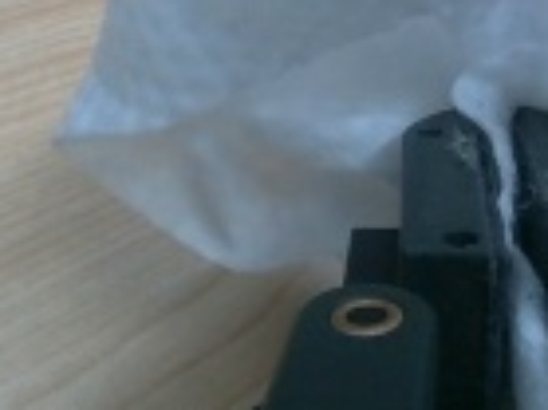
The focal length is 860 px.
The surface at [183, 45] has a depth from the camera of 4.0 in.
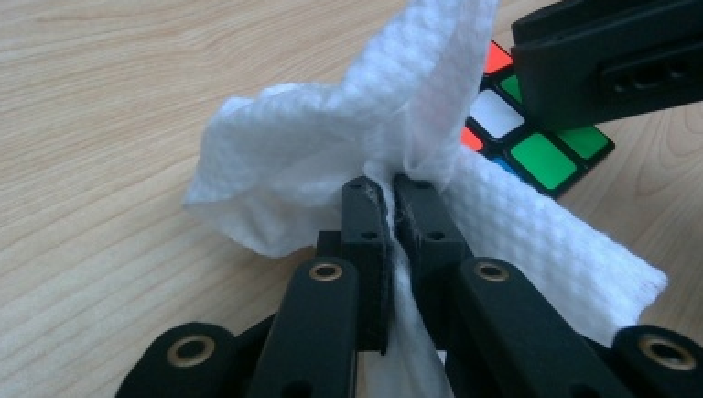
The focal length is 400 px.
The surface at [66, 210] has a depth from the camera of 5.0 in.
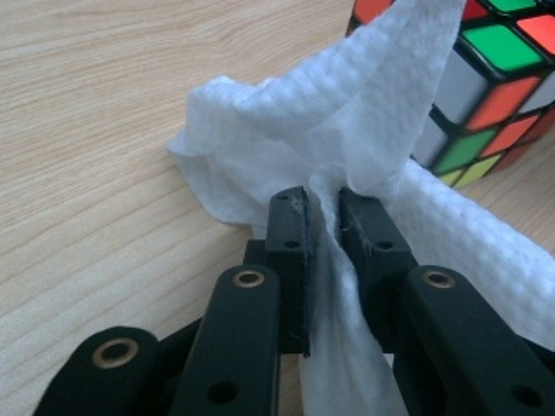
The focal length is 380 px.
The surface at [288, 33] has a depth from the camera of 6.9 in.
